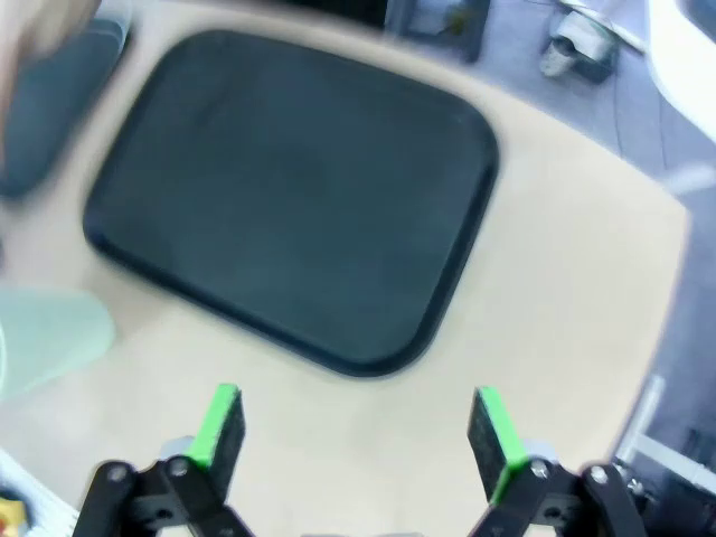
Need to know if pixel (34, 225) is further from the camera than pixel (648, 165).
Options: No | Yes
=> No
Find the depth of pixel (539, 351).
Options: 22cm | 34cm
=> 34cm
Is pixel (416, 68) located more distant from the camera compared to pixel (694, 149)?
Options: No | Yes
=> No
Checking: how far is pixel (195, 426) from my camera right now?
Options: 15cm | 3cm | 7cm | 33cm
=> 33cm
